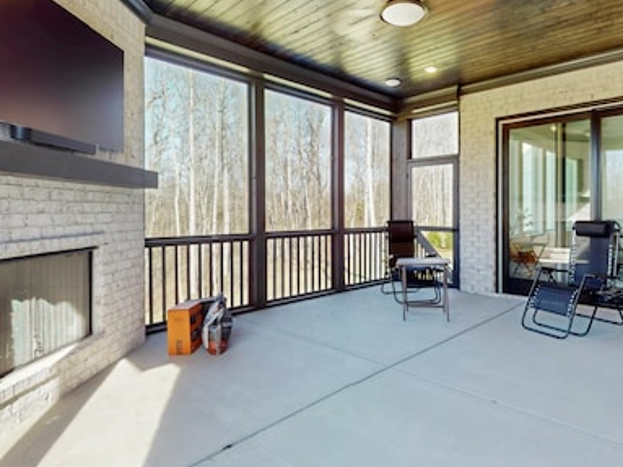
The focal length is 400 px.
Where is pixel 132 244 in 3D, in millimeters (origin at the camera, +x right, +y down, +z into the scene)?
(-1459, 82, 3699)

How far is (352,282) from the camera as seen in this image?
5962 mm

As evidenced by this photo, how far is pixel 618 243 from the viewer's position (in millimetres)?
4009

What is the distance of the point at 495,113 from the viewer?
506cm

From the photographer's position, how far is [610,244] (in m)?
3.85

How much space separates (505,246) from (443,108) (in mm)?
2250

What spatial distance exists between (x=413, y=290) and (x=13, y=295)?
4.26 metres

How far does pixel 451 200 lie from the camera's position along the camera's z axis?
5725 millimetres

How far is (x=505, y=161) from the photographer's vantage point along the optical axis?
5054 mm

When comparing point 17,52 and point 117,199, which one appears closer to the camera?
point 17,52

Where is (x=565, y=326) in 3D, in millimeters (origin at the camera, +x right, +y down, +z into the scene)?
(2555, 930, 3733)

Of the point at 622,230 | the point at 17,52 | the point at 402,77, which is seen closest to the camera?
the point at 17,52

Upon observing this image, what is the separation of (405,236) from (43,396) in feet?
13.5

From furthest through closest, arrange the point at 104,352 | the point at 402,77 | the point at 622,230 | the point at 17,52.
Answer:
1. the point at 402,77
2. the point at 622,230
3. the point at 104,352
4. the point at 17,52

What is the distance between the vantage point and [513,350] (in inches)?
125

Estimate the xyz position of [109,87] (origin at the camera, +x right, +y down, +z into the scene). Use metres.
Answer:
(-1.42, -1.07, 3.13)

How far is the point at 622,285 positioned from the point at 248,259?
14.1 feet

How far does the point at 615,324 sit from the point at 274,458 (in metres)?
3.65

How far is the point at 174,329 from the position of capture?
139 inches

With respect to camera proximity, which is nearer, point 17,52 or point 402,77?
point 17,52

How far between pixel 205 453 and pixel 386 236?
15.2 ft

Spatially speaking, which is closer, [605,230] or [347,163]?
[605,230]

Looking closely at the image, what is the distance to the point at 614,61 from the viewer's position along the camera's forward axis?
395 cm
